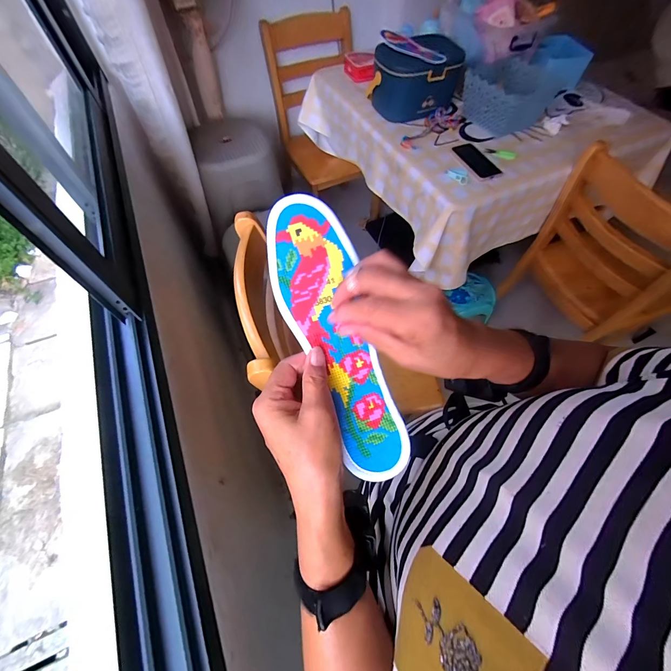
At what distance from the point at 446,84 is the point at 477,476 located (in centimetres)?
127.2

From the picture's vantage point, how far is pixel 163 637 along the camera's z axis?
1.070 feet

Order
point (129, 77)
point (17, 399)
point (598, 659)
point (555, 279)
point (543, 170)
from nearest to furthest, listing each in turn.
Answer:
1. point (598, 659)
2. point (129, 77)
3. point (543, 170)
4. point (555, 279)
5. point (17, 399)

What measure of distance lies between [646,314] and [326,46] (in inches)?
71.29

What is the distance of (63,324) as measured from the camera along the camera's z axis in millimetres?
1885

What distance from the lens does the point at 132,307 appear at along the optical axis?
1.537ft

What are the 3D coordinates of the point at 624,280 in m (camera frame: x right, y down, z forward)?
(0.947, -0.182, 1.019)

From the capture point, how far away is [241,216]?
0.705 m

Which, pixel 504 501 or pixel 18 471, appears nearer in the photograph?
pixel 504 501

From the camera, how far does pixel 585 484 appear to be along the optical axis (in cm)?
19.1

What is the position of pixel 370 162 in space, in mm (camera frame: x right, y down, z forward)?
(127, -628, 1131)

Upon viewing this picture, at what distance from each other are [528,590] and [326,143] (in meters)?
1.638

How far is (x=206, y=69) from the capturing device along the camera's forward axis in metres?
1.182

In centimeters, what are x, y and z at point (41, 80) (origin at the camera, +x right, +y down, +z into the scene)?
(-79.3, -68.8, 83.9)

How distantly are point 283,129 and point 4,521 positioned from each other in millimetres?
2297

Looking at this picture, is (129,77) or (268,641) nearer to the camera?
(268,641)

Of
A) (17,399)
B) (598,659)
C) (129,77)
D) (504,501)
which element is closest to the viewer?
(598,659)

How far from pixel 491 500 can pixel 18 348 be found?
2624 millimetres

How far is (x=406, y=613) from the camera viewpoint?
0.207m

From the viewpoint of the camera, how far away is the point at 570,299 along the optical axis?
1.228 metres

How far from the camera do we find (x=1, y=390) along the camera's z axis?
175.1cm

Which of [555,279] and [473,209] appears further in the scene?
[555,279]

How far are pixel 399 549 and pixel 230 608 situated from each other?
0.321 m
